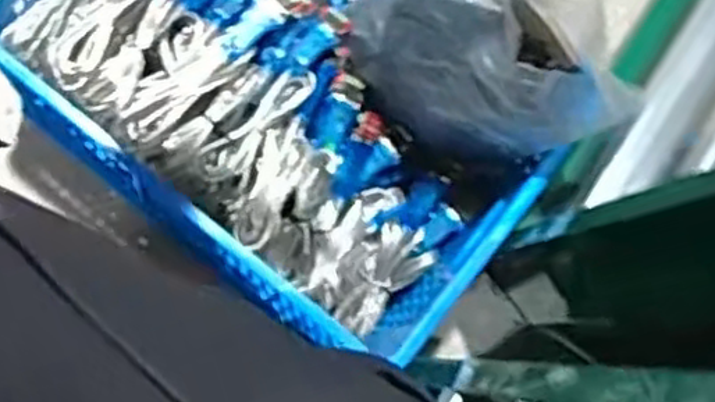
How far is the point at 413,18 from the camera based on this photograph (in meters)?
0.78

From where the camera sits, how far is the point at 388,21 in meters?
0.80

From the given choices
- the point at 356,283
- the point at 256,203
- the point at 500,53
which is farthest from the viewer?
the point at 356,283

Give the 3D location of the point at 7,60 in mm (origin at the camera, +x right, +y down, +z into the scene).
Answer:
(-302, -121, 779)

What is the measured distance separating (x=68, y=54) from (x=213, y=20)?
13.8 centimetres

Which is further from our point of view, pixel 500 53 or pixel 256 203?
pixel 256 203

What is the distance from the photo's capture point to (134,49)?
2.690 feet

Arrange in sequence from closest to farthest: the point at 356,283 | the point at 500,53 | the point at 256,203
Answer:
1. the point at 500,53
2. the point at 256,203
3. the point at 356,283

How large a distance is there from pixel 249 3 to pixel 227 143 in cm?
13.3

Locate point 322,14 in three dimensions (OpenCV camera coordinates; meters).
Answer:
(-0.035, -0.181, 0.900)

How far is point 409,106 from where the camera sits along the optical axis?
0.88 m

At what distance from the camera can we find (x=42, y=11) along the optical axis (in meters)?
0.81

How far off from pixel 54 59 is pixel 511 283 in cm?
56.0

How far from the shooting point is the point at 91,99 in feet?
2.63

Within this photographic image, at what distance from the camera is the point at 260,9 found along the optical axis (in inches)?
32.91

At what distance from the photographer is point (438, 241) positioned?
3.069 ft

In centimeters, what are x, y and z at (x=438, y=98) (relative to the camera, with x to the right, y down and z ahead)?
(7.0, -9.0, 82.0)

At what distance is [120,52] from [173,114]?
0.07 m

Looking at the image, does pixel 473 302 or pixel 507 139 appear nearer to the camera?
pixel 507 139

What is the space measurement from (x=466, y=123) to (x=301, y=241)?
20.0cm

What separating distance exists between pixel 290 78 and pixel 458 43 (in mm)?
174

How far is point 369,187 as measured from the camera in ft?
3.09

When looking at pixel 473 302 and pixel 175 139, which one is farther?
pixel 473 302
